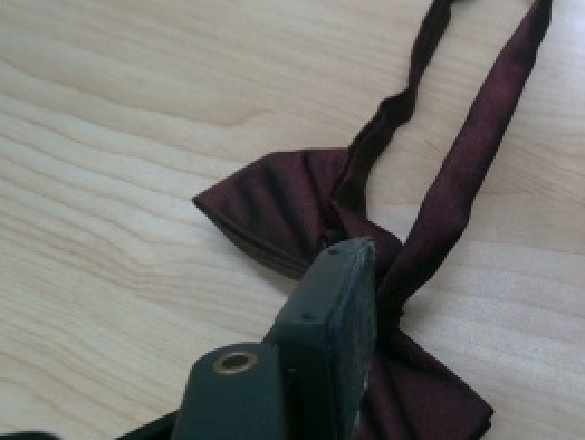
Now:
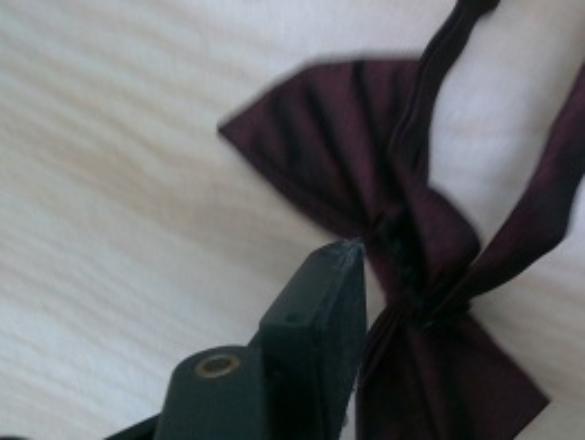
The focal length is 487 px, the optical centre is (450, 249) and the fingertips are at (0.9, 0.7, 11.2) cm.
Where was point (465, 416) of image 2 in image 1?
[411, 437]
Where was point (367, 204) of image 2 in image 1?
[312, 247]
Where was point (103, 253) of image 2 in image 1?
[79, 324]
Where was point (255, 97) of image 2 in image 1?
[224, 178]
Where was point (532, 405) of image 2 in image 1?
[477, 415]
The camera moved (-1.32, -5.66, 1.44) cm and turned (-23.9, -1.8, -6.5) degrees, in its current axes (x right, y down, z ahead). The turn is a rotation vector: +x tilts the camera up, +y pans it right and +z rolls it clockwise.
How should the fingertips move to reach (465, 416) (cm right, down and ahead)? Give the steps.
Same point in image 1: (411, 437)
Lens distortion: small
Without the rotation = (411, 437) rotated by (23.9, 1.8, 6.5) degrees = (420, 221)
Disparity in y = 221 - 416 = -195 px
Pixels from centre = 221 - 249 = -28 px
Depth = (focal length * move down - pixels from centre * move ahead) / disparity = (487 * (-5.66) - (-28) * 1.44) / (-195) = (-2756.42 - (-40.32)) / (-195) = -2716.1 / (-195) = 13.9 cm
Right of the camera = (x - centre x) * depth / focal length = (465 - 450) * 13.9 / 487 = 0.4 cm
Down from the camera = (y - centre y) * depth / focal length = (416 - 249) * 13.9 / 487 = 4.8 cm
Offset = (right, down, depth) - fingertips = (0.4, 4.8, 13.9) - (0.9, 0.7, 11.2) = (-0.5, 4.1, 2.7) cm
Between the fingers? no
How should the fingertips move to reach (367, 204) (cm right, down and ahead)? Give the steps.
Same point in image 1: (312, 247)
Lens distortion: small
Without the rotation = (312, 247) rotated by (23.9, 1.8, 6.5) degrees = (329, 15)
Disparity in y = 15 - 204 = -189 px
Pixels from centre = 15 - 249 = -234 px
Depth = (focal length * move down - pixels from centre * move ahead) / disparity = (487 * (-5.66) - (-234) * 1.44) / (-189) = (-2756.42 - (-336.96)) / (-189) = -2419.46 / (-189) = 12.8 cm
Right of the camera = (x - centre x) * depth / focal length = (367 - 450) * 12.8 / 487 = -2.2 cm
Down from the camera = (y - centre y) * depth / focal length = (204 - 249) * 12.8 / 487 = -1.2 cm
Offset = (right, down, depth) - fingertips = (-2.2, -1.2, 12.8) - (0.9, 0.7, 11.2) = (-3.1, -1.9, 1.6) cm
Between the fingers? no
